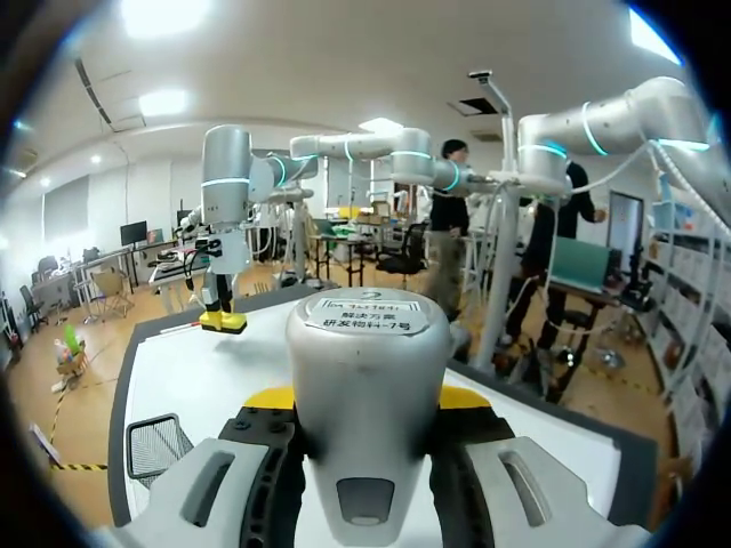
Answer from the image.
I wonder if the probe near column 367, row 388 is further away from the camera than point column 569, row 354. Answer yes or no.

No.

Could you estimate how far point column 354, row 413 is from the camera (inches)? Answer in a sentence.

Seen from the camera, point column 354, row 413 lies at a depth of 2.5 inches.

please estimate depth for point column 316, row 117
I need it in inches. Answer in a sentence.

Relative to the camera, point column 316, row 117 sits at a depth of 127.8 inches.

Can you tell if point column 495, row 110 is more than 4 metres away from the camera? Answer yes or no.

No.

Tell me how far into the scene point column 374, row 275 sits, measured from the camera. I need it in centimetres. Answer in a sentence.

Point column 374, row 275 appears at a camera distance of 380.5 centimetres.

